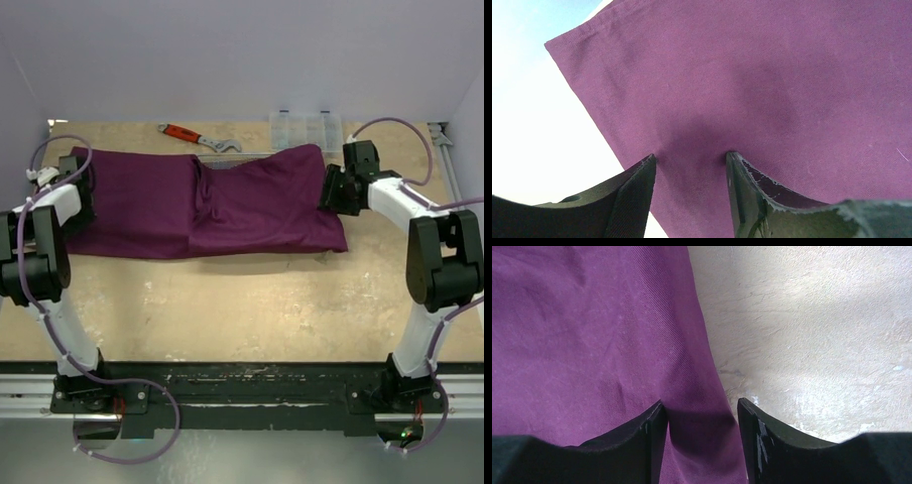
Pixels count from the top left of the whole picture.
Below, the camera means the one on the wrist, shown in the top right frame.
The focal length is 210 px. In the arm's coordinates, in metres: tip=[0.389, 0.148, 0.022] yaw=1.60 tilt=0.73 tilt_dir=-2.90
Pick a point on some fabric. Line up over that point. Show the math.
Fabric: pixel (769, 74)
Where the gripper would land: (695, 154)
Gap right in the image ≈ 0.049 m
Gap up in the image ≈ 0.056 m
Image right, in the arm's axes = (cos(yaw), sin(yaw)) = (cos(1.60), sin(1.60)) = (-0.029, 1.000)
Image up, in the arm's axes = (-sin(yaw), cos(yaw)) = (-1.000, -0.029)
Move = gap right × image right + gap up × image up = 0.049 × (-0.029, 1.000) + 0.056 × (-1.000, -0.029) = (-0.057, 0.047) m
New position = tip + move = (0.389, 0.148) + (-0.057, 0.047) = (0.332, 0.195) m
Length of the move = √((-0.057)² + 0.047²) = 0.074 m
Lined up before moving (within 0.02 m)? 0.074 ≥ 0.02, so no
